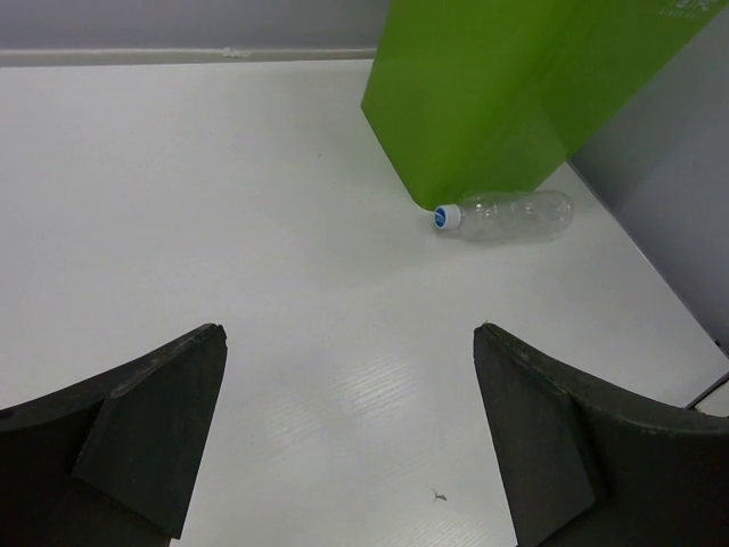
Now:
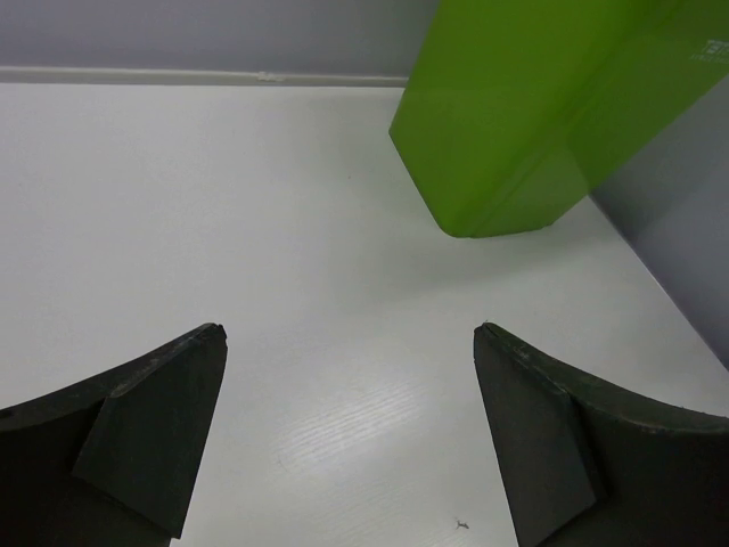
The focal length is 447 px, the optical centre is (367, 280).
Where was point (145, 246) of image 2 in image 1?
[109, 234]
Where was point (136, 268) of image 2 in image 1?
[100, 257]
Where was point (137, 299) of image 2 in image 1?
[103, 288]
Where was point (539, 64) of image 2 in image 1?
[504, 26]
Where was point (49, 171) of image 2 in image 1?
[3, 161]
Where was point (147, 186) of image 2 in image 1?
[109, 172]
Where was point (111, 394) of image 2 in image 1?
on the gripper
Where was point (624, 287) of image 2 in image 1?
[605, 255]
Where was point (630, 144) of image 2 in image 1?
[604, 107]
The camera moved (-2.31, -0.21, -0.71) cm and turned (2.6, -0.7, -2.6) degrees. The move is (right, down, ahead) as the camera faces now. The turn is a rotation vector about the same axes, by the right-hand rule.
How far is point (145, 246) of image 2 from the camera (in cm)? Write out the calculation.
Same point in image 1: (109, 234)
Lens distortion: small
With the camera's turn undone = (109, 234) rotated by (-2.6, 0.7, 2.6) degrees = (119, 243)
Shift in x = 119 - 145 = -26 px
Pixels from centre = 119 - 367 = -248 px
Depth = (focal length * move right - pixels from centre * move ahead) / shift = (447 * (-2.31) - (-248) * (-0.71)) / (-26) = (-1032.57 - 176.08) / (-26) = -1208.65 / (-26) = 46.5 cm
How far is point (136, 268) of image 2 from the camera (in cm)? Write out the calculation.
Same point in image 1: (100, 257)
Lens distortion: small
With the camera's turn undone = (100, 257) rotated by (-2.6, 0.7, 2.6) degrees = (109, 266)
Shift in x = 109 - 136 = -27 px
Pixels from centre = 109 - 367 = -258 px
Depth = (focal length * move right - pixels from centre * move ahead) / shift = (447 * (-2.31) - (-258) * (-0.71)) / (-27) = (-1032.57 - 183.18) / (-27) = -1215.75 / (-27) = 45.0 cm
